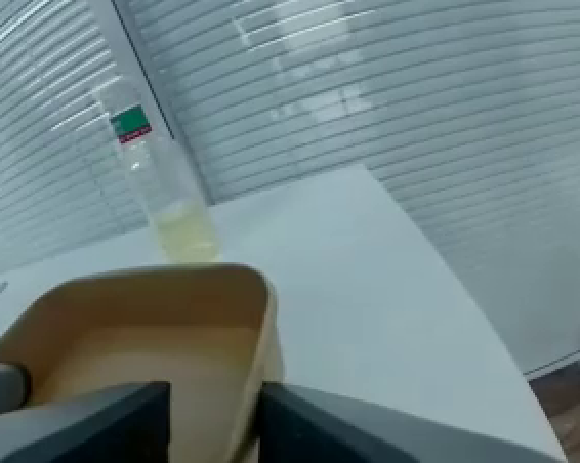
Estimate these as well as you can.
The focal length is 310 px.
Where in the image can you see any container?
column 119, row 334
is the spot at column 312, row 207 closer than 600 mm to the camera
yes
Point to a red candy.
red candy not found
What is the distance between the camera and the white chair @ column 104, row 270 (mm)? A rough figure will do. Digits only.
not in view
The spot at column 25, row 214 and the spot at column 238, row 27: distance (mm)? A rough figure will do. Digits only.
538
